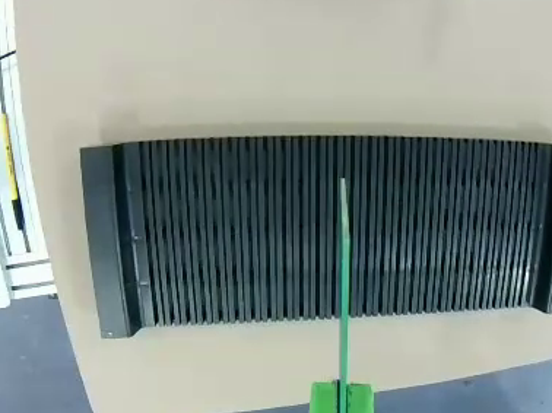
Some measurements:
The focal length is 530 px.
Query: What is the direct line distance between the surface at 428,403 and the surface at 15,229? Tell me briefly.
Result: Roughly 1.435 metres.
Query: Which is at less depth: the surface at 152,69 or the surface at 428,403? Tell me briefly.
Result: Should be the surface at 152,69.
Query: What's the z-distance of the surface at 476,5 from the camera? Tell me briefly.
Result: Somewhere near 0.469 metres.
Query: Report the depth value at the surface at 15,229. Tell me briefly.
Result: Depth: 0.622 metres.
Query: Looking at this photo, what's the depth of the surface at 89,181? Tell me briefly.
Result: 0.438 metres.
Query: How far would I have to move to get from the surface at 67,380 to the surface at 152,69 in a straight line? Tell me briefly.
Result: Somewhere around 1.315 metres.
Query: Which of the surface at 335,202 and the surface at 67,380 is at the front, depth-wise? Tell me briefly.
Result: The closer one is the surface at 335,202.
